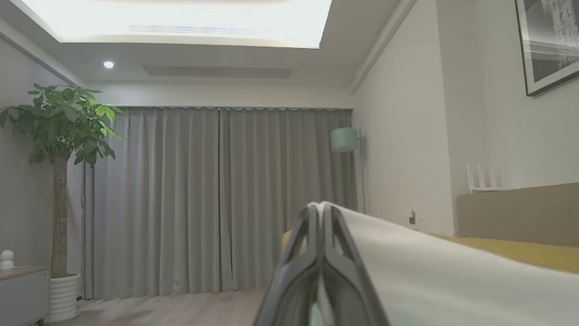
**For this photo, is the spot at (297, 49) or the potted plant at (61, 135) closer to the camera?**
potted plant at (61, 135)

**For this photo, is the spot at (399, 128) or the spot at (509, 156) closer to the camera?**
spot at (509, 156)

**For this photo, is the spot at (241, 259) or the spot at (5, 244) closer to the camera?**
spot at (5, 244)

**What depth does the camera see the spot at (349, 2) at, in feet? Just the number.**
7.7

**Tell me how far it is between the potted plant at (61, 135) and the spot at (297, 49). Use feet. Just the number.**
7.0

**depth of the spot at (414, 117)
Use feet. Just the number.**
6.9

